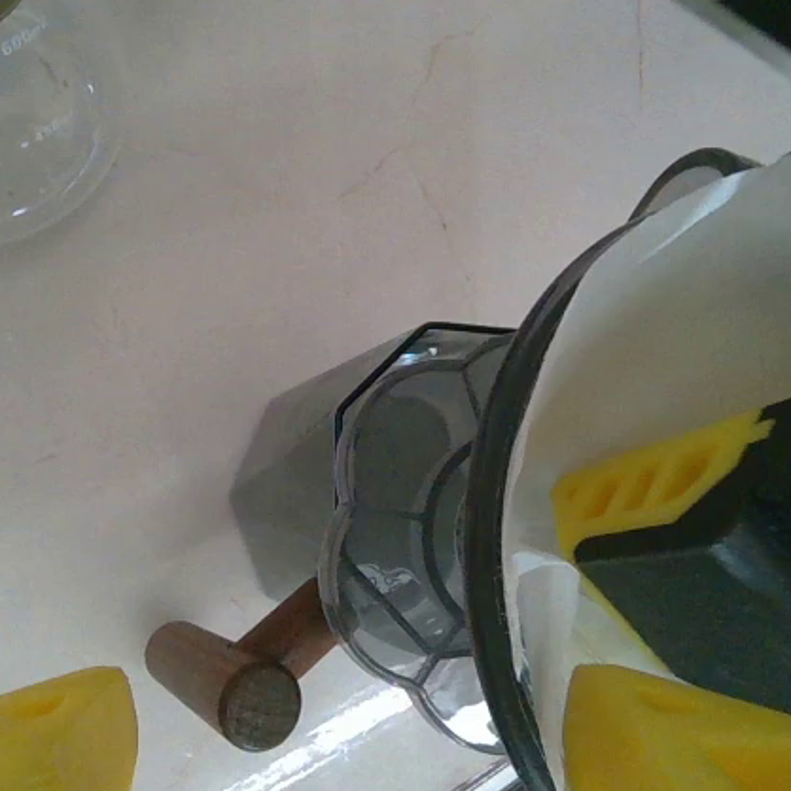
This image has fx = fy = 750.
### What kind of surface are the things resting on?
They are on a pale, smooth surface with faint cracks or veins.

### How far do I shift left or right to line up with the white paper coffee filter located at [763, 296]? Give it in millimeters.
61 to the right

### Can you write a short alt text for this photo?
A wrist-camera view of a paper-lined coffee dripper with a wooden handle, with yellow gripper fingers at the edges.

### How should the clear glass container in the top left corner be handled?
Grip it gently, since glass can break.

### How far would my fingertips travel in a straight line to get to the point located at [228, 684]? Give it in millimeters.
72

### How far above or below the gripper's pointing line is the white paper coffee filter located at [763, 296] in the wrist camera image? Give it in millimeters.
42 up

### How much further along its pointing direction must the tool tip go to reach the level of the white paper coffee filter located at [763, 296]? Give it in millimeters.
39

